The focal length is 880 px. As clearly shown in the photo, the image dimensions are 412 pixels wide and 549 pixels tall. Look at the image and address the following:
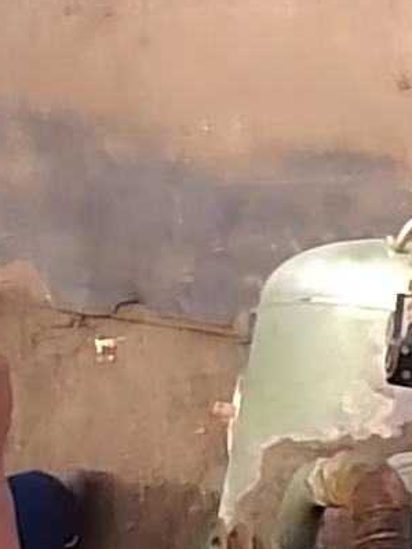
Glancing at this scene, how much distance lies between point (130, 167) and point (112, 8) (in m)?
0.302

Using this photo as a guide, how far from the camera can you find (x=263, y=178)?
5.098 feet

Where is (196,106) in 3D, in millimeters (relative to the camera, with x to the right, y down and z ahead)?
(-17, -301, 1559)

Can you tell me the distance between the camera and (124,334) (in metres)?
1.463

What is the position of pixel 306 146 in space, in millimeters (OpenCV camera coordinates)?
(182, -231, 1586)

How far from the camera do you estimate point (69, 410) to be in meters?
1.452

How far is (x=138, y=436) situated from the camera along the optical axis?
1455 millimetres

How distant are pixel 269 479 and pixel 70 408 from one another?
521 mm

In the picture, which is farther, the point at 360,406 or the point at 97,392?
the point at 97,392

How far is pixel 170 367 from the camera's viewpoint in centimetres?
146.5

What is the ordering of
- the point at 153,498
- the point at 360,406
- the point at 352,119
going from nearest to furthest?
the point at 360,406 → the point at 153,498 → the point at 352,119

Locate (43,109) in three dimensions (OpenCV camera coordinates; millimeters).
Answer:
(-292, -295, 1544)

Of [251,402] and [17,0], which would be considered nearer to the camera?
[251,402]

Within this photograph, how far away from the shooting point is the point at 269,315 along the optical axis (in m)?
1.114

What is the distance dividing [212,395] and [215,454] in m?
0.095

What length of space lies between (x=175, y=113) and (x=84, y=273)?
1.091ft

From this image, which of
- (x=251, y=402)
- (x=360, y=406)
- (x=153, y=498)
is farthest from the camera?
(x=153, y=498)

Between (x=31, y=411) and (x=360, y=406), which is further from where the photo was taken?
(x=31, y=411)

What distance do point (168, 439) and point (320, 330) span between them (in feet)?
1.633

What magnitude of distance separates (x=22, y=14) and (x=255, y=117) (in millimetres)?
467

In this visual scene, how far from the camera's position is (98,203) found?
151.2cm

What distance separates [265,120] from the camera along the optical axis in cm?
158.5

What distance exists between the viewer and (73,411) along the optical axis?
145.3 cm
